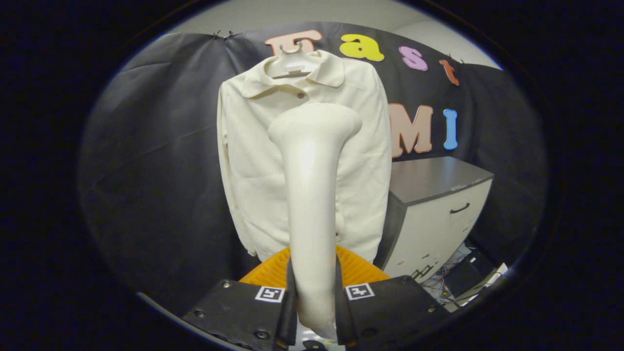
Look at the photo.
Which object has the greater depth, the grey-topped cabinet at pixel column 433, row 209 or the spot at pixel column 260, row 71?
The grey-topped cabinet at pixel column 433, row 209
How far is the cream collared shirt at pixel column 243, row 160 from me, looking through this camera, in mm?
Approximately 148 mm
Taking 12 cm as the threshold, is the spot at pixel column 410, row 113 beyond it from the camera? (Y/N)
Y
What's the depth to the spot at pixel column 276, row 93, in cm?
Approximately 13.5 cm
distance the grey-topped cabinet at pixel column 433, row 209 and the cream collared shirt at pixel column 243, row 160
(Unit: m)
Approximately 0.227 m
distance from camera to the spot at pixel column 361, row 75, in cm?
Approximately 13.3 cm
